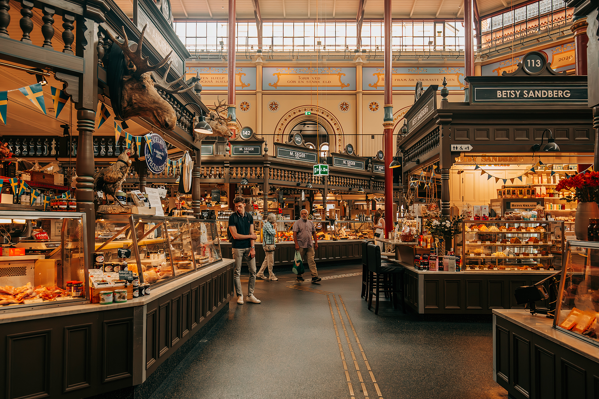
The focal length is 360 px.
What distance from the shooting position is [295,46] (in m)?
18.0

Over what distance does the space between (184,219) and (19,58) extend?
7.40 ft

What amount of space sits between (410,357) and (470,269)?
7.07 ft

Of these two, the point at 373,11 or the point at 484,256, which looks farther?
the point at 373,11

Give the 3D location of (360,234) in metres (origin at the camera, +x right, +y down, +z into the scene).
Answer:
(2.17, 1.25, 12.87)

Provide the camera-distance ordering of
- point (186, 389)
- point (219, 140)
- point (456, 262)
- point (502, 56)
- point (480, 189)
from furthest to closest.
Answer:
point (502, 56) → point (219, 140) → point (480, 189) → point (456, 262) → point (186, 389)

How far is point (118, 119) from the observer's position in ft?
13.1

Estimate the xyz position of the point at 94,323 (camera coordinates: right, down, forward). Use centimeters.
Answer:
(-148, 89, 258)

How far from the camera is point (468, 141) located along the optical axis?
5810 millimetres

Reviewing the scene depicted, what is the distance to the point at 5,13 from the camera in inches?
113

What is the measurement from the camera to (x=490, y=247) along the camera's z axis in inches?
216

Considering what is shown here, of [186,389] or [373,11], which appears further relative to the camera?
[373,11]

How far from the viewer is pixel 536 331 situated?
8.08ft

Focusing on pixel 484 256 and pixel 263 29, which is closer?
pixel 484 256

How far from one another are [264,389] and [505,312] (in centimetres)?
211

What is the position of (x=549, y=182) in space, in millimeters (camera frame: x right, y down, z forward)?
(6331, -423, 9098)

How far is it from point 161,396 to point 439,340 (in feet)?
10.5

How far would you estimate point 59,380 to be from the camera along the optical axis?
2.41 meters

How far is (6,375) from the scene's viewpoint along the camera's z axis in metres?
2.23

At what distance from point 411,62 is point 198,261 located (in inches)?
636

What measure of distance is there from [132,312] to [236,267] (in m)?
3.40

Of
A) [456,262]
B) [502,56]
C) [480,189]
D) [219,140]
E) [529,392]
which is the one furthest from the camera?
[502,56]

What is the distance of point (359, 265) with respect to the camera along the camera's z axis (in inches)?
468
